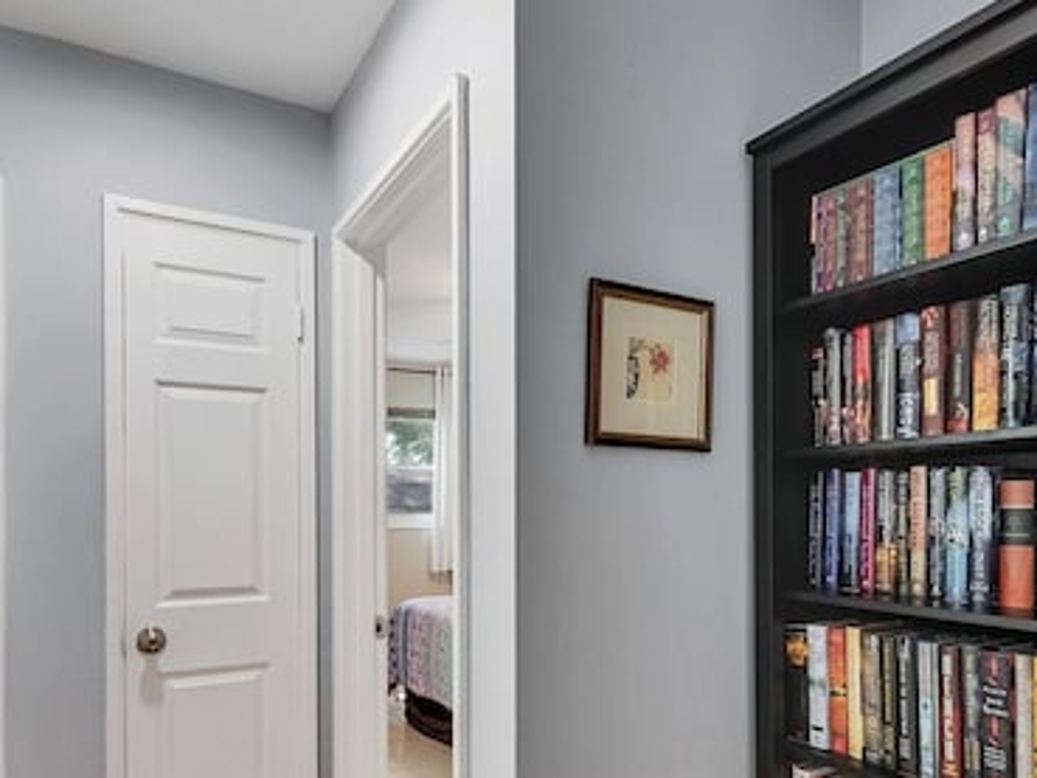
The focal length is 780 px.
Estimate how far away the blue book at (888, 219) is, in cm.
141.8
